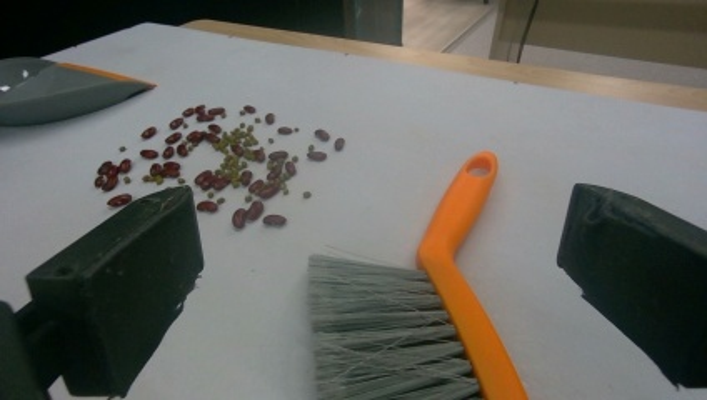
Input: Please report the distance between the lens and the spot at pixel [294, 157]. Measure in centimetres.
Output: Roughly 28.3 cm.
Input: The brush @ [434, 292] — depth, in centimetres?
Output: Looks like 17.4 cm.
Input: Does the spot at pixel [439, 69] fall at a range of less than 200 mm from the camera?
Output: No
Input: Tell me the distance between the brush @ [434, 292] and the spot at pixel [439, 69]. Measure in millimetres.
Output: I'd say 341 mm.
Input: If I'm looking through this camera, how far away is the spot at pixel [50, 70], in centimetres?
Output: It's 44.8 cm away.
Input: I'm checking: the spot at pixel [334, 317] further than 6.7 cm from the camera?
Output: Yes
